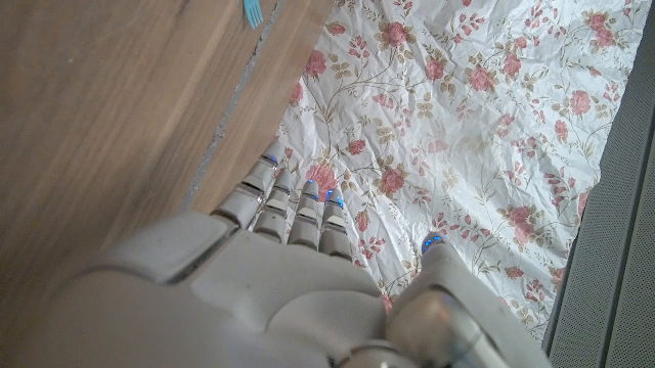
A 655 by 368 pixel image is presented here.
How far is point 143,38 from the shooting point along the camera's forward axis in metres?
0.13

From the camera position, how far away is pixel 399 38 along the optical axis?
56.2 centimetres

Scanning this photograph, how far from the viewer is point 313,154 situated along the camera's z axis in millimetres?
543

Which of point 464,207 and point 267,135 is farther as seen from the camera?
point 464,207

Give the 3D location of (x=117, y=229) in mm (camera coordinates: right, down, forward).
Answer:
(-160, 26, 170)

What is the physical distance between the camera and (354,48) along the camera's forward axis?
56.1cm

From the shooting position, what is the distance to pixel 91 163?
13.1cm

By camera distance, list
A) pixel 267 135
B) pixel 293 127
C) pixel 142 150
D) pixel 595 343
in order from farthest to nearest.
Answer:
pixel 595 343 → pixel 293 127 → pixel 267 135 → pixel 142 150

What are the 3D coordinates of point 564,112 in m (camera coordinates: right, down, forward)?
(0.627, -0.197, 0.616)

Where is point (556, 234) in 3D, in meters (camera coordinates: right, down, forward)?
(0.589, 0.103, 0.599)

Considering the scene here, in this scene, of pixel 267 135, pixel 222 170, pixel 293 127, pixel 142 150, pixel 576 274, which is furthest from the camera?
pixel 576 274

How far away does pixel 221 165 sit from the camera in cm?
30.4

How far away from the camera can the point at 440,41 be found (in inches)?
22.28

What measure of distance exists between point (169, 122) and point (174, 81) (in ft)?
0.10

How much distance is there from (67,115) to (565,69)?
37.59 inches

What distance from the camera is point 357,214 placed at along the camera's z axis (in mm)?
545

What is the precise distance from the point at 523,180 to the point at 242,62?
688mm

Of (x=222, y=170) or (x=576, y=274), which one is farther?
(x=576, y=274)

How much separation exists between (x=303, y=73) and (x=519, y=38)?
1.853ft

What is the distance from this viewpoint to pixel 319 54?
55.9cm

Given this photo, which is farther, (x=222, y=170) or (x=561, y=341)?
(x=561, y=341)

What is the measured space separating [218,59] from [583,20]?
3.217ft

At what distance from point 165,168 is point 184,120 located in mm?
42
